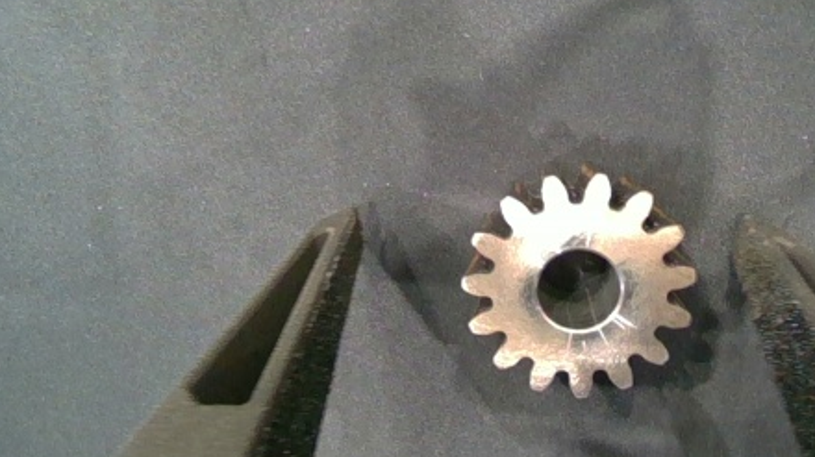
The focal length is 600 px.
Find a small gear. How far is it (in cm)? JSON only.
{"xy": [582, 278], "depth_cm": 13.1}
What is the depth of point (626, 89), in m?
0.124
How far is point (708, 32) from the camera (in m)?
0.121
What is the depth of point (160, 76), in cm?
12.9
